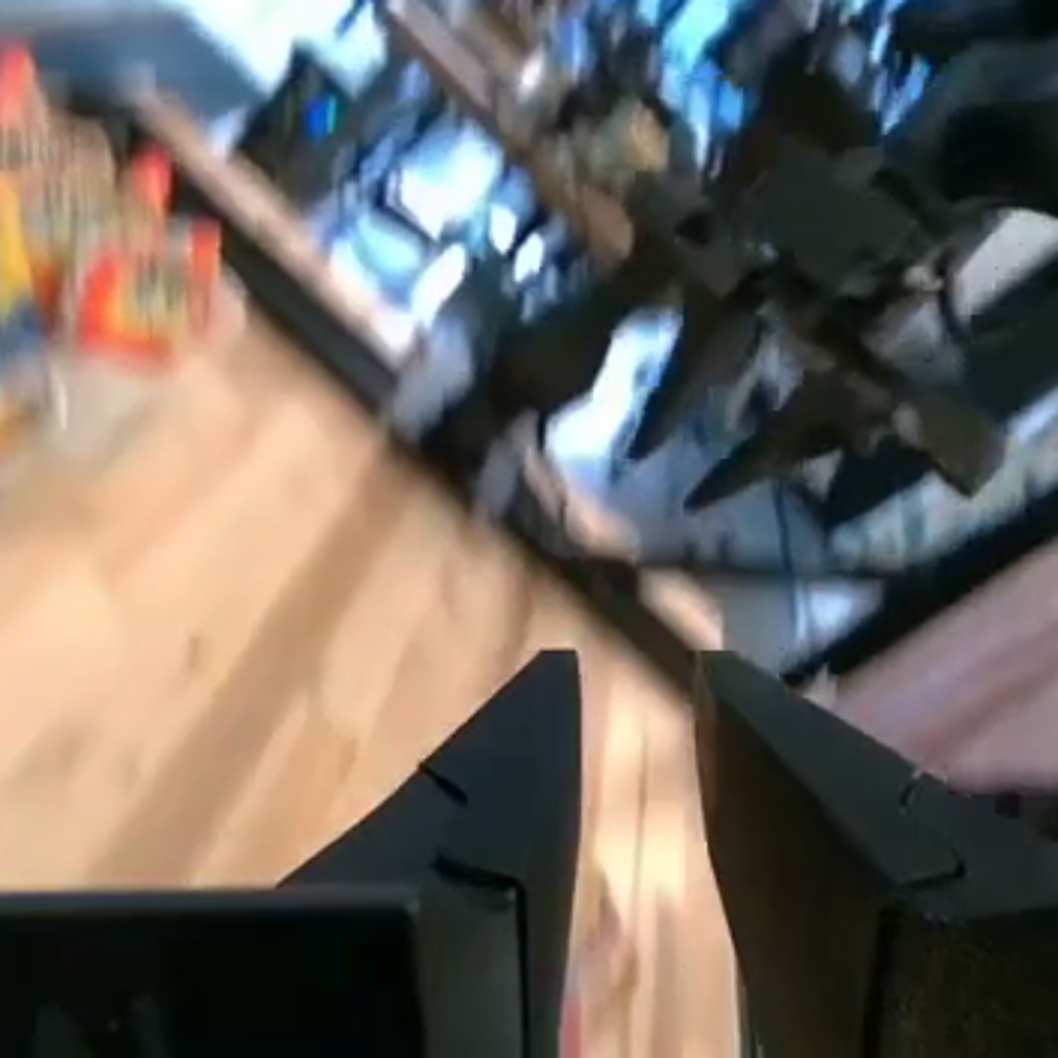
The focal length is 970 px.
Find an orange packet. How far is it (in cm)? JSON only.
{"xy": [151, 283], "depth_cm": 50.5}
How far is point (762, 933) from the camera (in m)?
0.081
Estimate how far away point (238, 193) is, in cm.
85.2
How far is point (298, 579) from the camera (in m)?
0.617
